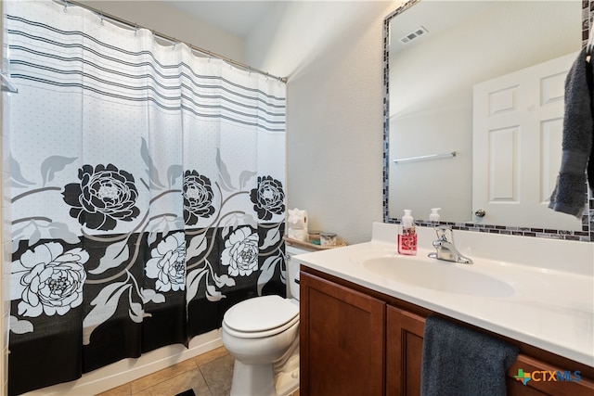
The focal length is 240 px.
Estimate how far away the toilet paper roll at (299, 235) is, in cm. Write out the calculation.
Endpoints: (287, 234), (309, 235)
True span: about 14.5 cm
Span in the image = sqrt((309 - 287)^2 + (235 - 234)^2) = 22 px
Depth = focal length * true span / span in the image = 240 * 14.5 / 22 = 158.2 cm
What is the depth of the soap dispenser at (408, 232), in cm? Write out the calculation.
Endpoints: (407, 209), (407, 255)
True span: about 19.6 cm
Span in the image = 255 - 209 = 46 px
Depth = focal length * true span / span in the image = 240 * 19.6 / 46 = 102.3 cm
